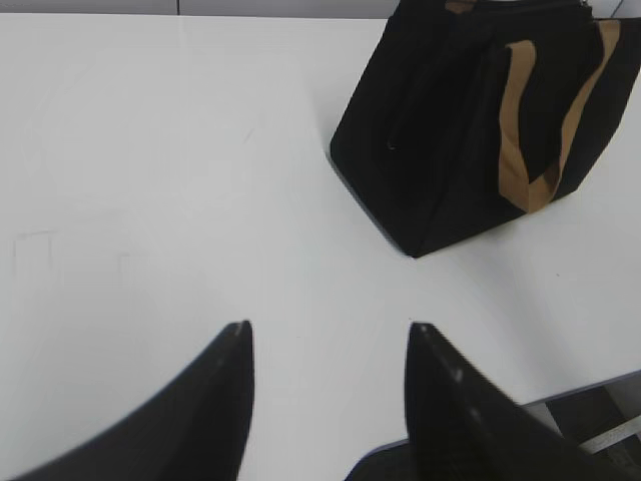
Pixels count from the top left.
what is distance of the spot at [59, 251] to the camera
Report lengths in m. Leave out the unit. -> 0.369
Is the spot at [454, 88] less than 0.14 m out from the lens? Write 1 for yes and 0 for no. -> 0
